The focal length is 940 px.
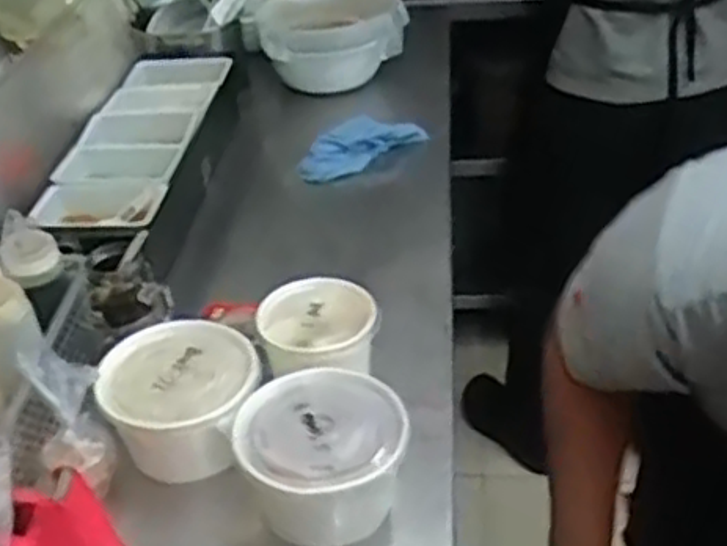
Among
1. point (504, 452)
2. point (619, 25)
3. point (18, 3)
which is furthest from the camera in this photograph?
point (504, 452)

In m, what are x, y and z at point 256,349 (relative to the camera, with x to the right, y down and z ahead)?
(-0.097, 0.069, 0.846)

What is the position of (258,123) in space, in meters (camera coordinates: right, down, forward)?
(-0.174, -0.248, 1.546)

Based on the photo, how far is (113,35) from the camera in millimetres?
1323

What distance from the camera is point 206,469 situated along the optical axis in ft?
2.732

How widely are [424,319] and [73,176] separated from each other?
451mm

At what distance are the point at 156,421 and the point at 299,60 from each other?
2.497 feet

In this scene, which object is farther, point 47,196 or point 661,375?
point 47,196

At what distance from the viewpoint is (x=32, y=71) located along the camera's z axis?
1.171 m

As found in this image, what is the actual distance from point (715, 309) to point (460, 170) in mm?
1544

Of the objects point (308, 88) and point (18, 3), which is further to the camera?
point (308, 88)

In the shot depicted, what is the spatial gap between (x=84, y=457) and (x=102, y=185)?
388 millimetres

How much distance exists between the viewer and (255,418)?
2.456 feet

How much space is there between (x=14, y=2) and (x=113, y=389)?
65.7 cm

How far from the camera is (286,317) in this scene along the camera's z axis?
862mm

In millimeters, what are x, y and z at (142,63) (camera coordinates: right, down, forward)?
(-316, -300, 1336)

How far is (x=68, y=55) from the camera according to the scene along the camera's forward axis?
1230 mm

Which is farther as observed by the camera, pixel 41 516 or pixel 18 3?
pixel 18 3

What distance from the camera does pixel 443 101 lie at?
1.425 m

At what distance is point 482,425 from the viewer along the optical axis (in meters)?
2.080

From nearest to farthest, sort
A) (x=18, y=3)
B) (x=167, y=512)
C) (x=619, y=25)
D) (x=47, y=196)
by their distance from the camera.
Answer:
(x=167, y=512)
(x=47, y=196)
(x=18, y=3)
(x=619, y=25)

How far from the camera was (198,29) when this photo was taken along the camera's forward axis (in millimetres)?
1384

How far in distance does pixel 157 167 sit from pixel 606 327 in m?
0.583
